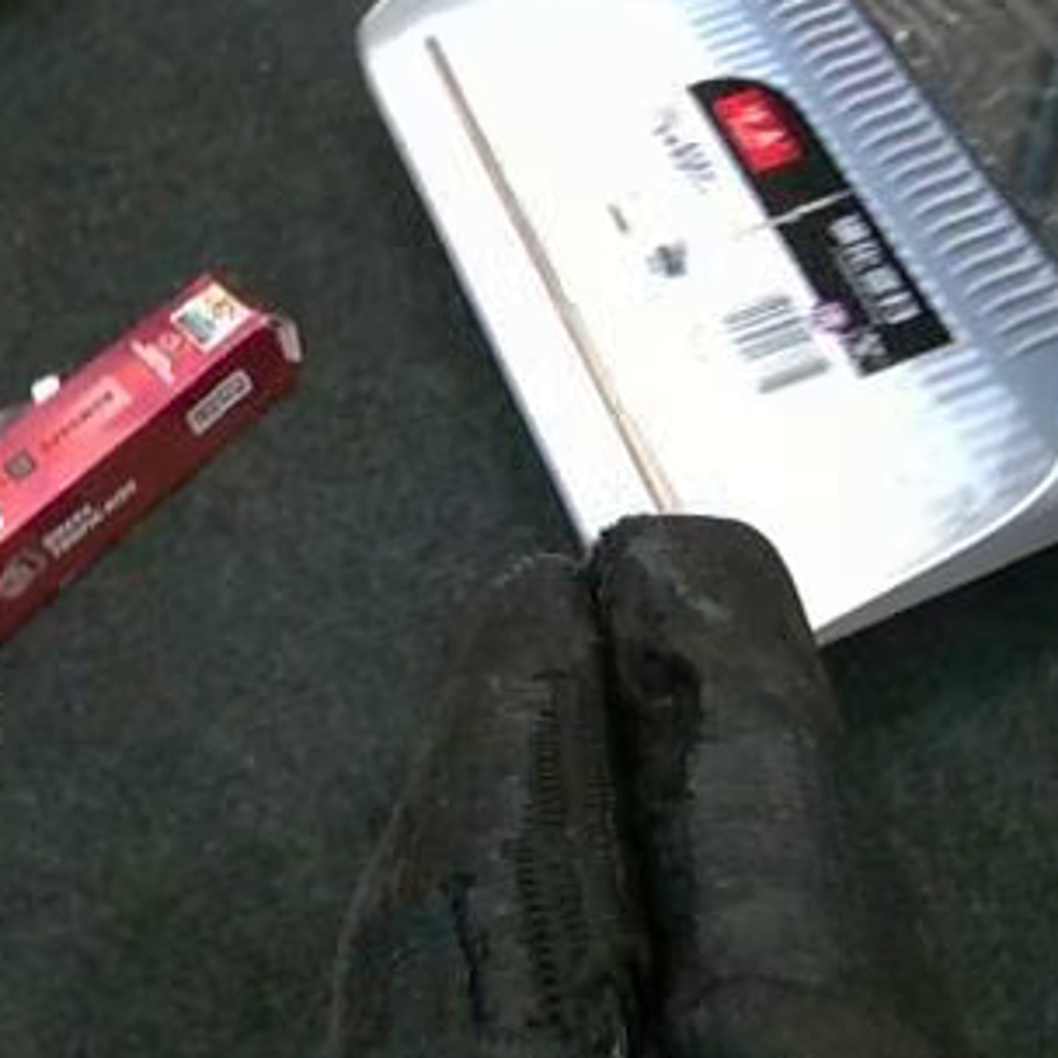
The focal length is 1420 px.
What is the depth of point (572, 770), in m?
0.070
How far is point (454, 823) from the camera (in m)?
0.068
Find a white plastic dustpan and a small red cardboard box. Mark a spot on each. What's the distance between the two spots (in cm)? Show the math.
White plastic dustpan: pixel (788, 273), depth ≈ 38.8 cm
Small red cardboard box: pixel (60, 471), depth ≈ 38.1 cm
Gap in the image plane ≈ 20.4 cm
Depth gap = 38.8 - 38.1 = 0.7 cm
Total distance = √(gap in the image plane² + depth gap²) = √(20.4² + 0.7²) = 20.4 cm
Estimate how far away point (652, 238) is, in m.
0.403
